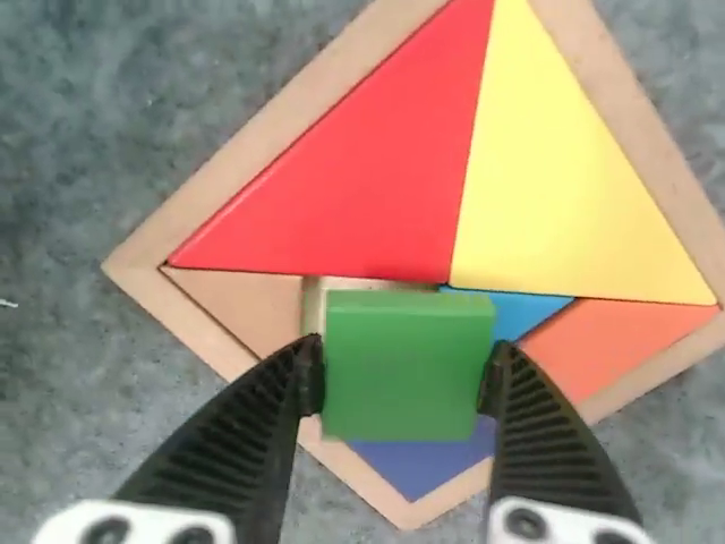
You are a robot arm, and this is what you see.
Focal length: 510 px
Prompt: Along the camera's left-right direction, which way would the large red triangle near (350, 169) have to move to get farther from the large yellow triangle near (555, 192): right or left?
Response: left

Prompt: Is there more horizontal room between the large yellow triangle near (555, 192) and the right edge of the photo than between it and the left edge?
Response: no

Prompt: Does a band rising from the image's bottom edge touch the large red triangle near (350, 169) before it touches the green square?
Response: no

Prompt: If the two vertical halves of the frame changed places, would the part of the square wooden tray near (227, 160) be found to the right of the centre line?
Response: yes

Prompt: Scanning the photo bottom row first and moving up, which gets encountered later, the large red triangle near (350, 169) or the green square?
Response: the large red triangle

